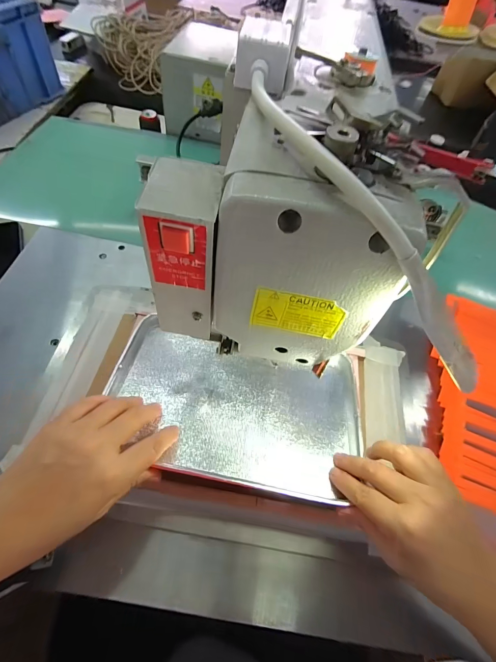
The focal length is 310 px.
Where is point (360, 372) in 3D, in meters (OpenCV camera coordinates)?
(0.141, 0.052, 0.394)

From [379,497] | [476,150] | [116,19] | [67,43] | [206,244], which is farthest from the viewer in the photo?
[67,43]

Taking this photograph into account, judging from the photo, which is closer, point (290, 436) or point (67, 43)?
point (290, 436)

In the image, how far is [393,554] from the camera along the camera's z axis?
0.824 ft

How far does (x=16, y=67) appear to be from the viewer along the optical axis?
0.638m

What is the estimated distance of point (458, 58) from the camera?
92.0 cm

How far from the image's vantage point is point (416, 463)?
0.845ft

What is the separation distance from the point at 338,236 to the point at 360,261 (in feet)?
0.065

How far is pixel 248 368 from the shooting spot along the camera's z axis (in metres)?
0.376

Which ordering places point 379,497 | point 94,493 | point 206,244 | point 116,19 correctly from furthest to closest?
point 116,19 > point 379,497 > point 94,493 > point 206,244

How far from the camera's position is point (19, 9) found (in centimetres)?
60.1

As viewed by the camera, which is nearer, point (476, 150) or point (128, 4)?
point (476, 150)

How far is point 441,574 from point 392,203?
26.4 centimetres

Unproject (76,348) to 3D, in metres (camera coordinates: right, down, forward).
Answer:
(-0.202, 0.021, 0.368)

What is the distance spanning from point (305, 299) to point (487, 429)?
0.988ft

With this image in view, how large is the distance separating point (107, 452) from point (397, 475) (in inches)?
9.15

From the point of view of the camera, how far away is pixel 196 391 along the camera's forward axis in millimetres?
345

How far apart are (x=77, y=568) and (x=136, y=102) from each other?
3.879 feet

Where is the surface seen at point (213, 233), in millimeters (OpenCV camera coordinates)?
(-19, -54, 172)

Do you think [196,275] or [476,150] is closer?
[196,275]

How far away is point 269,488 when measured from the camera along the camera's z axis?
299mm

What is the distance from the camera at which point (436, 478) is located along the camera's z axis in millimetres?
255

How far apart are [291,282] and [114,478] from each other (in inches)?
7.61
